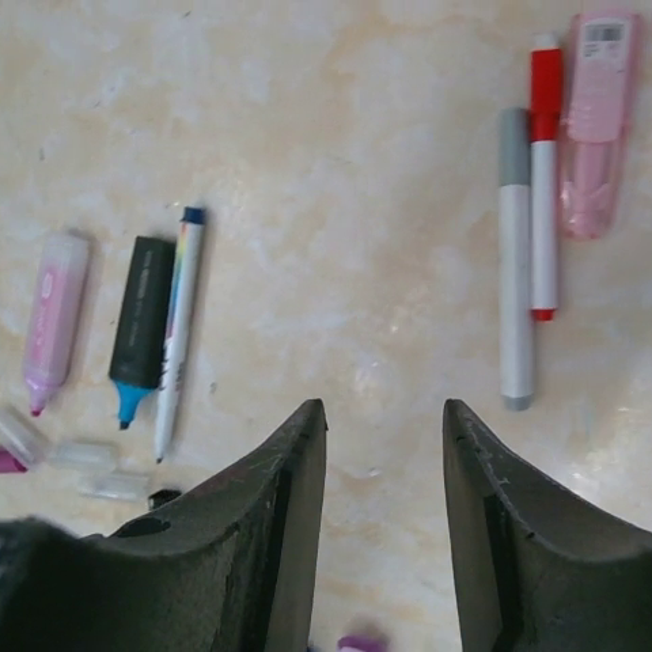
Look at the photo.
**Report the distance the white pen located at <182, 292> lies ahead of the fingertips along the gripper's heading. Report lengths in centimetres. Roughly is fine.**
12 cm

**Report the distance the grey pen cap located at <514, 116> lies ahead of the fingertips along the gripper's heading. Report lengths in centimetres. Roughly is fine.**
13 cm

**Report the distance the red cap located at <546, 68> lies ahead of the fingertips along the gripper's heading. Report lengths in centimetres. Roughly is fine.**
14 cm

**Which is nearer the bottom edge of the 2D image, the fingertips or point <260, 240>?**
the fingertips

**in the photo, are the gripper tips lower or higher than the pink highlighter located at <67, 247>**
lower

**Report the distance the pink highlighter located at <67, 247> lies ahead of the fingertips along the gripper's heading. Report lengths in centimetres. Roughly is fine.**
15 cm

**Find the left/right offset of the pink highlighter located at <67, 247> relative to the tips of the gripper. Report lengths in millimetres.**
167 mm left

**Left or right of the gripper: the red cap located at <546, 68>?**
right

